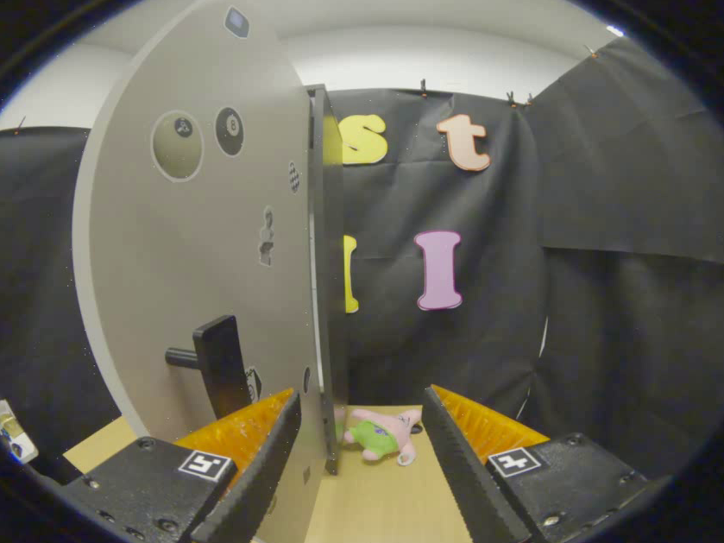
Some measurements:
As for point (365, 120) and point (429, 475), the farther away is point (365, 120).
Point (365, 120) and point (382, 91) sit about 19.3 centimetres from each other.
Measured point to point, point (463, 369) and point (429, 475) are 56.4 centimetres apart.
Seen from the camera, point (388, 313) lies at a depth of 102.0 centimetres.
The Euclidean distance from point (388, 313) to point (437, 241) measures 35.3 centimetres.
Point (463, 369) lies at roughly 100.0 centimetres from the camera.
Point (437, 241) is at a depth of 95.6 centimetres.
